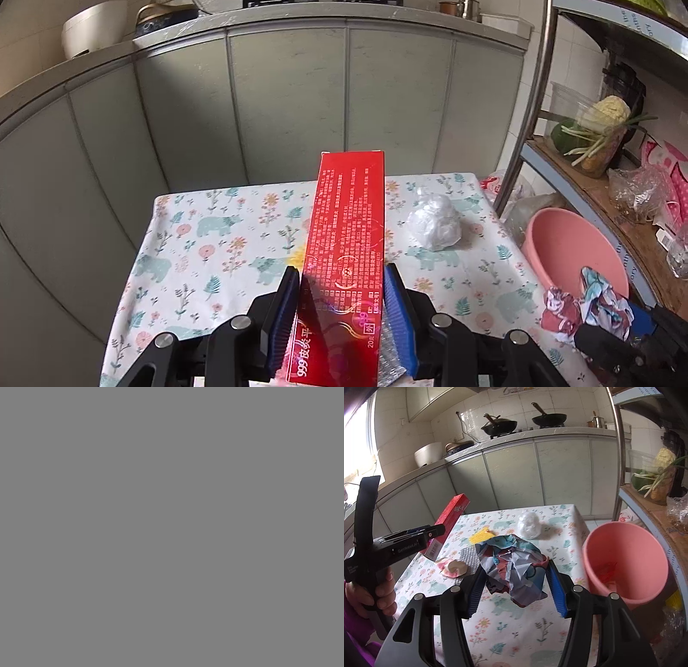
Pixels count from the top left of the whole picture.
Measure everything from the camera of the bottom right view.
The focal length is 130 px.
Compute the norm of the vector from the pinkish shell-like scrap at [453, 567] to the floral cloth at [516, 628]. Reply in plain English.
The segment joining the pinkish shell-like scrap at [453, 567] and the floral cloth at [516, 628] has a length of 170 millimetres.
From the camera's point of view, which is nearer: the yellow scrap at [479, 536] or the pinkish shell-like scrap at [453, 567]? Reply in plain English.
Depth-wise, of the yellow scrap at [479, 536] and the pinkish shell-like scrap at [453, 567], the nearer is the pinkish shell-like scrap.
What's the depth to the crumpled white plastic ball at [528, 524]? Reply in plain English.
Along the camera's viewing axis, the crumpled white plastic ball at [528, 524] is 303 millimetres out.
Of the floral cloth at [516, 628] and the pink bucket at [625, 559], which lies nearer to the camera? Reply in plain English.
Of the two, the floral cloth at [516, 628] and the pink bucket at [625, 559], the one nearest the camera is the floral cloth.
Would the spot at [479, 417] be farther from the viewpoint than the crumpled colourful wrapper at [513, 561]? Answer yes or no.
yes
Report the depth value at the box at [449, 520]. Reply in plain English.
Looking through the camera, the box at [449, 520] is about 212 millimetres away.
